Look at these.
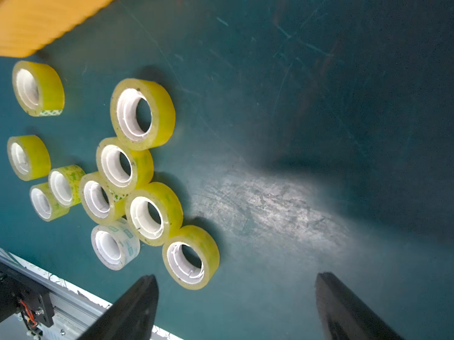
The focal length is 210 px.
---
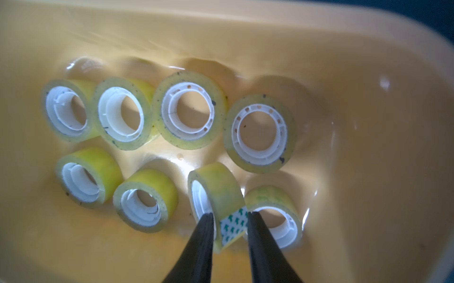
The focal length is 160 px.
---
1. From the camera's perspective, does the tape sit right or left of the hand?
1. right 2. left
2
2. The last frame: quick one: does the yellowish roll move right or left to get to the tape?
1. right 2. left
1
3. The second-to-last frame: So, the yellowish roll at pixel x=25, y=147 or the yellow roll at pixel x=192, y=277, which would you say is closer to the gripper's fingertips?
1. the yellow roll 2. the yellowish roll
1
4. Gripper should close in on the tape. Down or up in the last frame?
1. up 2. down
1
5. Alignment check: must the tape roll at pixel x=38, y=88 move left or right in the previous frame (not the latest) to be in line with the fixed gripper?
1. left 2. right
2
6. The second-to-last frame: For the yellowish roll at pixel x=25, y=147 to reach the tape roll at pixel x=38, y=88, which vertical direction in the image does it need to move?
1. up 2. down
1
